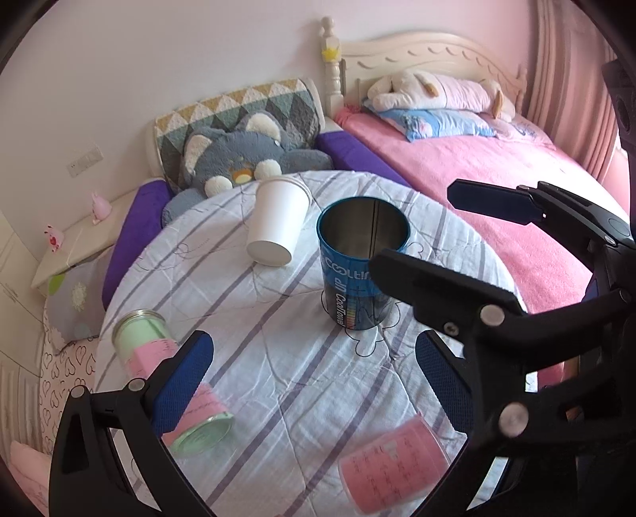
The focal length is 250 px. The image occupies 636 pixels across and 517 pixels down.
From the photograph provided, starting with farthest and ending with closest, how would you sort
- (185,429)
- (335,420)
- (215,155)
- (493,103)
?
(493,103) > (215,155) > (335,420) > (185,429)

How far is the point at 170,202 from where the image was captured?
71.7 cm

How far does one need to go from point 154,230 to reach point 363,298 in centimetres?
71.3

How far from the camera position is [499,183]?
1.999 feet

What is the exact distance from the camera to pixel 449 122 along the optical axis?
0.836 meters

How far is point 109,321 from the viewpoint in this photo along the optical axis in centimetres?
24.1

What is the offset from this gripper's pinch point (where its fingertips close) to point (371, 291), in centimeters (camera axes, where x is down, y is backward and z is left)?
(-1.5, -3.7, -4.2)

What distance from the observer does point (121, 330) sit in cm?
17.0

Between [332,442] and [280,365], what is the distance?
3.29 inches

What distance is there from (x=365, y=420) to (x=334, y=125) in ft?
3.407

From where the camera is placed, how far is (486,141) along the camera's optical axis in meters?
0.838

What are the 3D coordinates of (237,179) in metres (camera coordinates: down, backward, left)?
(-0.280, -0.763, 0.251)

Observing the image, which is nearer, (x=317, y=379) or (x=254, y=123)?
(x=317, y=379)

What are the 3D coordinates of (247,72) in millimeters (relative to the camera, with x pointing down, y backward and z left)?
(-823, -789, 279)

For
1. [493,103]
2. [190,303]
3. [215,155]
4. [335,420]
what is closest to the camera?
[335,420]

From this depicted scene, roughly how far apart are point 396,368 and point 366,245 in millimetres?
113

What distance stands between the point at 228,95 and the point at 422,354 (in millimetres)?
1078

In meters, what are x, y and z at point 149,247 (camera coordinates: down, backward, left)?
(-0.025, -0.325, 0.258)

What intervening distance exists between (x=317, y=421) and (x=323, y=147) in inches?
33.84

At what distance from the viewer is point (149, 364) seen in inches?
5.89

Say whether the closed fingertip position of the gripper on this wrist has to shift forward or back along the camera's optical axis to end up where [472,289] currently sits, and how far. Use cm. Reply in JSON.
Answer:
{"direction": "back", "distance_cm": 7.1}

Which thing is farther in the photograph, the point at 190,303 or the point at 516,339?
the point at 190,303

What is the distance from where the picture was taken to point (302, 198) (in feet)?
0.937

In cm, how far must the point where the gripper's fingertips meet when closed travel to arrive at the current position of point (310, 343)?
9.7

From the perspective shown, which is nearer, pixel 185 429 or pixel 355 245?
pixel 185 429

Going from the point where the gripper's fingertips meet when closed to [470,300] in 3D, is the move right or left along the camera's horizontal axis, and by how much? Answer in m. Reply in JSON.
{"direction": "right", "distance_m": 0.046}

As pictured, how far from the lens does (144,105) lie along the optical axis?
742mm
